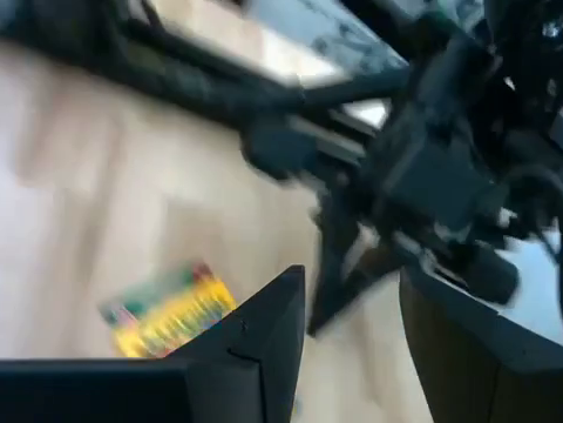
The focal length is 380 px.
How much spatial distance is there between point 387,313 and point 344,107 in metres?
0.185

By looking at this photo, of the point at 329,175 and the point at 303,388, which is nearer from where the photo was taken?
the point at 329,175

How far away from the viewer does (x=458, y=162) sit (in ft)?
0.525

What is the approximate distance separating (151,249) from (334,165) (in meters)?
0.129

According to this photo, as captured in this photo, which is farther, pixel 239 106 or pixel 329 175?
pixel 239 106

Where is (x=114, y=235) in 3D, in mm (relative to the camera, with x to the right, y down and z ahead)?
(-102, 15, 244)

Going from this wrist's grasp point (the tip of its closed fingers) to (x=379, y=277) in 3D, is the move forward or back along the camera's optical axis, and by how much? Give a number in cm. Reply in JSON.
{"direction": "forward", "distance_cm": 11.6}

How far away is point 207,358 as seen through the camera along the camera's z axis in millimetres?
59

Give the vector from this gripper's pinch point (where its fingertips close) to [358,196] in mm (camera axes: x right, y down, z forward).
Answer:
(24, -29, 110)

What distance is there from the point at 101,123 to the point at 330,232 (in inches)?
7.01

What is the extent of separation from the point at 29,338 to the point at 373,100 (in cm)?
27.6

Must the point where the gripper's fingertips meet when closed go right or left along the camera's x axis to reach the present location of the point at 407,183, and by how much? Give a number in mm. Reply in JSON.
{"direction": "right", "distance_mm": 35}

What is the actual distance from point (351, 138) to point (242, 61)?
5.36 inches

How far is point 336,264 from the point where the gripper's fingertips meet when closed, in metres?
0.118

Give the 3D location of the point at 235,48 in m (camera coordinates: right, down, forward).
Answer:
(-0.045, -0.163, 0.387)

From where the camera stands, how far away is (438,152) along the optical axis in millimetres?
160

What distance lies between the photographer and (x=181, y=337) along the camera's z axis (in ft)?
0.771

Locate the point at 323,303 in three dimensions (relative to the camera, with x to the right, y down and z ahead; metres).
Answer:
(0.026, 0.056, 0.228)

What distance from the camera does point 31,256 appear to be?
0.216 m

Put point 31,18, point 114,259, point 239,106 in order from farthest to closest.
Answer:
point 239,106
point 31,18
point 114,259

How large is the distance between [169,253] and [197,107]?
0.128 metres

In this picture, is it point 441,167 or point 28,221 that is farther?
point 28,221

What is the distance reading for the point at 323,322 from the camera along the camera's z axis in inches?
9.01

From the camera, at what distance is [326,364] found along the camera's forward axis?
278mm

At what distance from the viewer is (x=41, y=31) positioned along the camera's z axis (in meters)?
0.263

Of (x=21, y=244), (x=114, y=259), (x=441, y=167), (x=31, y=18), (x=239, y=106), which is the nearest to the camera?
(x=441, y=167)

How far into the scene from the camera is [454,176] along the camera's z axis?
162mm
